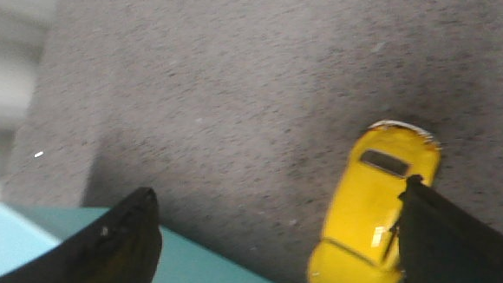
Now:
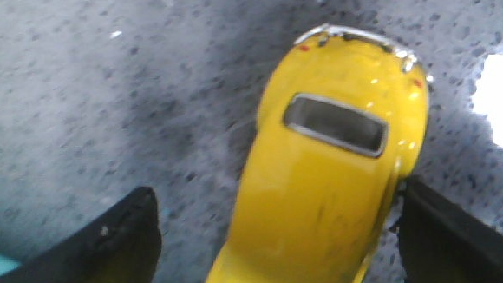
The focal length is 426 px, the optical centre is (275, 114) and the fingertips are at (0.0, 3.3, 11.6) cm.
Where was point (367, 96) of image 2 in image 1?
[402, 152]
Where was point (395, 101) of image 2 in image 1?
[417, 155]
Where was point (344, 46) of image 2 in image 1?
[394, 130]
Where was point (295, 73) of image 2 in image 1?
[367, 137]
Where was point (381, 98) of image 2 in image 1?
[409, 153]
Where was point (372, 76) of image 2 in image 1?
[406, 143]
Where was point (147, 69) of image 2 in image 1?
[293, 141]
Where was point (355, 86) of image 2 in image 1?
[396, 147]
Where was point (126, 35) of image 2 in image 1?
[284, 122]
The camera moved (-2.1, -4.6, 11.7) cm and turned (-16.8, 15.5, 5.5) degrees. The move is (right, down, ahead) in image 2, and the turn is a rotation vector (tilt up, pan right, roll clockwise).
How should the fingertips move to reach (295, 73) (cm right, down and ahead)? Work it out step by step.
In image 1: (367, 137)
Lens distortion: small
Corrected for the turn = (367, 137) rotated by (16.8, -15.5, -5.5) degrees = (246, 7)
Parallax in y = 7 − 73 = -66 px
Pixels from centre = 7 − 114 = -107 px
Depth = (focal length × move down − pixels from centre × move ahead) / parallax = (426 × (-4.6) − (-107) × 11.7) / (-66) = (-1959.6 − (-1251.9)) / (-66) = -707.7 / (-66) = 10.7 cm
Right of the camera = (x − centre x) × depth / focal length = (295 − 275) × 10.7 / 426 = 0.5 cm
Down from the camera = (y − centre y) × depth / focal length = (73 − 114) × 10.7 / 426 = -1.0 cm
Offset = (right, down, depth) − fingertips = (0.5, -1.0, 10.7) − (0.0, 3.3, 11.6) = (0.5, -4.3, -0.9) cm
Would the fingertips close on that exact spot? no
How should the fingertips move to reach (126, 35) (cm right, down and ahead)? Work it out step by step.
In image 1: (284, 122)
Lens distortion: small
Corrected for the turn = (284, 122) rotated by (16.8, -15.5, -5.5) degrees = (158, -3)
Parallax in y = -3 − 35 = -38 px
Pixels from centre = -3 − 114 = -117 px
Depth = (focal length × move down − pixels from centre × move ahead) / parallax = (426 × (-4.6) − (-117) × 11.7) / (-38) = (-1959.6 − (-1368.9)) / (-38) = -590.7 / (-38) = 15.5 cm
Right of the camera = (x − centre x) × depth / focal length = (126 − 275) × 15.5 / 426 = -5.4 cm
Down from the camera = (y − centre y) × depth / focal length = (35 − 114) × 15.5 / 426 = -2.9 cm
Offset = (right, down, depth) − fingertips = (-5.4, -2.9, 15.5) − (0.0, 3.3, 11.6) = (-5.4, -6.2, 3.9) cm
Would the fingertips close on that exact spot? no
